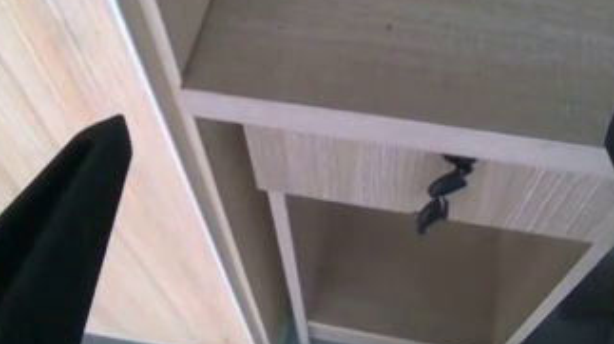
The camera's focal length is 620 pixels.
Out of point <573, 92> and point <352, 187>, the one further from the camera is point <352, 187>.
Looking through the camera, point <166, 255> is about 23 inches away.
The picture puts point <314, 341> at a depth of 39 inches.
